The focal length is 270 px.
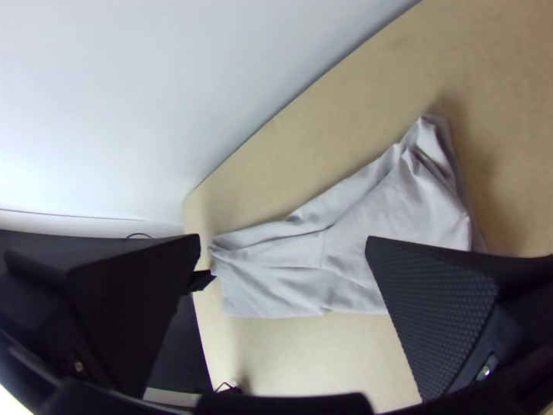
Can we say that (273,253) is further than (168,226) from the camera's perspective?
No

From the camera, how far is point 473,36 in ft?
0.623

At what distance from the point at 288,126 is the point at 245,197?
198 mm

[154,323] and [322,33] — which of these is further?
[322,33]

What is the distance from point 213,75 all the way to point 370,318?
445mm

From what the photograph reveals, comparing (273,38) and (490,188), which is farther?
(273,38)

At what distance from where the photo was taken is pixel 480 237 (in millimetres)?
214

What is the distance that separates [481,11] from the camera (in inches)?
6.67

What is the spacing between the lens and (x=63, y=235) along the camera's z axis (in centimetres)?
144.4

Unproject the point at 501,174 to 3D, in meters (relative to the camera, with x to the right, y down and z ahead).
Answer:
(0.226, -0.025, 0.193)

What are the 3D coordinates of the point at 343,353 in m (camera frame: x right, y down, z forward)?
(0.102, 0.232, 0.361)

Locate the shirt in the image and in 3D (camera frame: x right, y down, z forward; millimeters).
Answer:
(392,199), at (136, -7, 290)

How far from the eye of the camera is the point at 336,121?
14.82 inches

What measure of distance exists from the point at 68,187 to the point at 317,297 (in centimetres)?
82.8

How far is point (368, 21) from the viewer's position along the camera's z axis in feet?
1.018

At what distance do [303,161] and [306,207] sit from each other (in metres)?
0.079

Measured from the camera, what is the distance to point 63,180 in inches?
24.59

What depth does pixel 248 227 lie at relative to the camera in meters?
0.578
